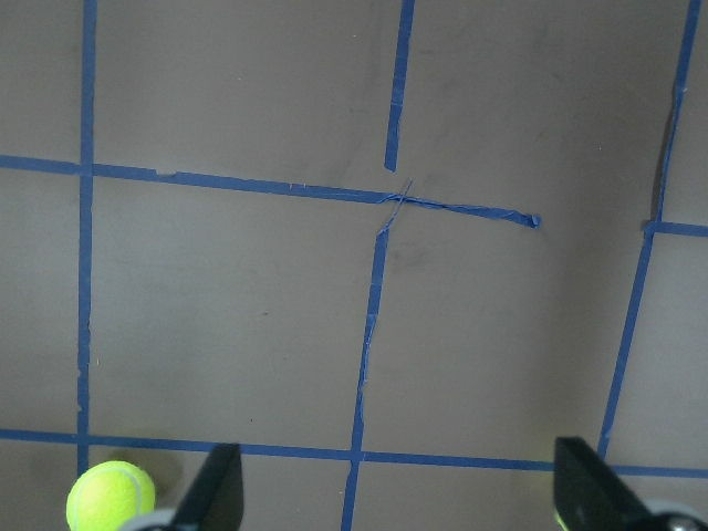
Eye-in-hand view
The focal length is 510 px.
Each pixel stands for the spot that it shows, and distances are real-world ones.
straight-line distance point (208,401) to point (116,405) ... 3.1 in.
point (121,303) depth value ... 17.0 in.
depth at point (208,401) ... 17.8 in.
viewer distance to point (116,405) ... 17.6 in.
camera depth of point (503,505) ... 19.4 in.
